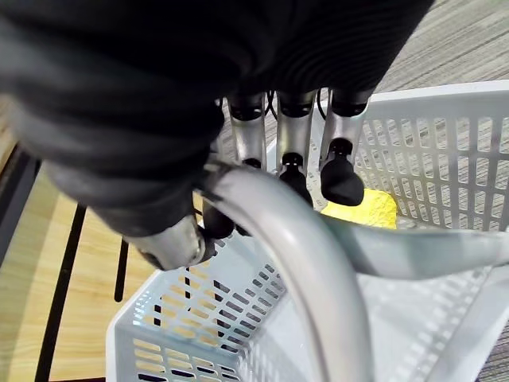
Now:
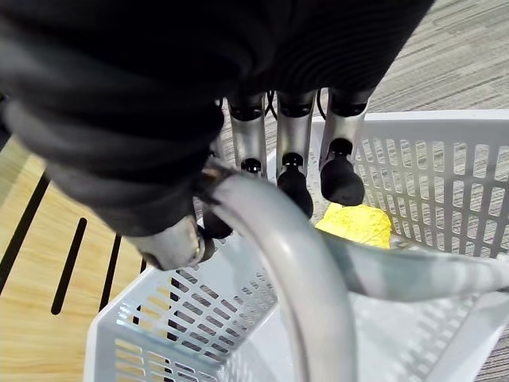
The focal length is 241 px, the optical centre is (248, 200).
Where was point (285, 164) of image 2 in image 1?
on the gripper
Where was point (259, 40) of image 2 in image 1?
on the gripper
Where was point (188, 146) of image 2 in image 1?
on the gripper
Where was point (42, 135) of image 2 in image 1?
on the gripper
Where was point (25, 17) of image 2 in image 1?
on the gripper
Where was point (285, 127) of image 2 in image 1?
on the gripper
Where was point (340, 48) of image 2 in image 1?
on the gripper
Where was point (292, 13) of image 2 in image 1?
on the gripper
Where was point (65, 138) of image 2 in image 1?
on the gripper
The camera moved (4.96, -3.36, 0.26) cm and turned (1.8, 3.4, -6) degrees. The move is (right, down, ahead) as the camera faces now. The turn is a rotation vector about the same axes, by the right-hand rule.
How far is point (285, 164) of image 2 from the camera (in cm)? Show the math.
Match in image 1: it moves with the camera, so can't triangulate
Estimated depth ≈ 14.2 cm
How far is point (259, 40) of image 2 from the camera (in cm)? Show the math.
Match in image 1: it moves with the camera, so can't triangulate
Estimated depth ≈ 5.3 cm
